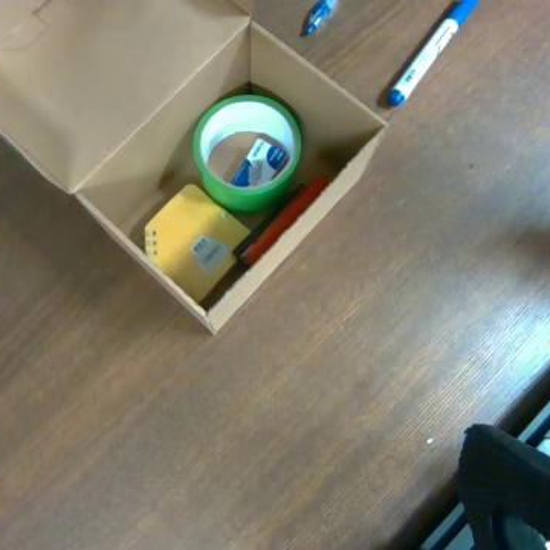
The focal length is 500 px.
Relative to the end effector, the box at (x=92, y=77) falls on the left.
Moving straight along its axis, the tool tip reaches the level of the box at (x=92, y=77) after 330 millimeters.
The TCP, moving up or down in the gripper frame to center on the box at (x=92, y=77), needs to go 43 millimeters up.
